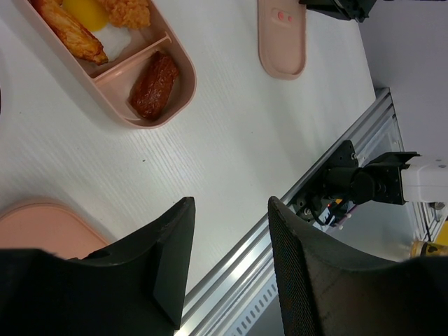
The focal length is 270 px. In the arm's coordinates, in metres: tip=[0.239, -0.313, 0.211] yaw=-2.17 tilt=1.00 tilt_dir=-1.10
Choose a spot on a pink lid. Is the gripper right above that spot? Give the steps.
Pink lid: pixel (45, 225)
Spot straight below the gripper: (127, 180)
Error right in the picture ≈ -0.080 m
Error up in the picture ≈ -0.029 m
Picture right, in the arm's axes = (cos(yaw), sin(yaw)) = (cos(-2.17), sin(-2.17)) = (-0.564, -0.826)
Picture up, in the arm's axes = (-sin(yaw), cos(yaw)) = (0.826, -0.564)
Move = error right · picture right + error up · picture up = -0.080 · (-0.564, -0.826) + (-0.029) · (0.826, -0.564) = (0.021, 0.082) m
Target = tip + move = (0.239, -0.313) + (0.021, 0.082) = (0.260, -0.231) m
Distance to move = √(0.021² + 0.082²) = 0.085 m
Lined up (within 0.02 m)? 0.085 ≥ 0.02, so no
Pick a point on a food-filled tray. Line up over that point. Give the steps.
Food-filled tray: pixel (138, 75)
Spot straight below the gripper: (127, 180)
Error right in the picture ≈ 0.011 m
Error up in the picture ≈ 0.117 m
Picture right, in the arm's axes = (cos(yaw), sin(yaw)) = (cos(-2.17), sin(-2.17)) = (-0.564, -0.826)
Picture up, in the arm's axes = (-sin(yaw), cos(yaw)) = (0.826, -0.564)
Move = error right · picture right + error up · picture up = 0.011 · (-0.564, -0.826) + 0.117 · (0.826, -0.564) = (0.090, -0.075) m
Target = tip + move = (0.239, -0.313) + (0.090, -0.075) = (0.329, -0.388) m
Distance to move = √(0.090² + (-0.075)²) = 0.117 m
Lined up to begin with (within 0.02 m)? 0.117 ≥ 0.02, so no
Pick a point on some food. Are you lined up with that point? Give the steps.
Food: pixel (152, 87)
Spot straight below the gripper: (127, 180)
Error right in the picture ≈ 0.022 m
Error up in the picture ≈ 0.102 m
Picture right, in the arm's axes = (cos(yaw), sin(yaw)) = (cos(-2.17), sin(-2.17)) = (-0.564, -0.826)
Picture up, in the arm's axes = (-sin(yaw), cos(yaw)) = (0.826, -0.564)
Move = error right · picture right + error up · picture up = 0.022 · (-0.564, -0.826) + 0.102 · (0.826, -0.564) = (0.072, -0.076) m
Target = tip + move = (0.239, -0.313) + (0.072, -0.076) = (0.311, -0.389) m
Distance to move = √(0.072² + (-0.076)²) = 0.105 m
Lined up (within 0.02 m)? 0.105 ≥ 0.02, so no
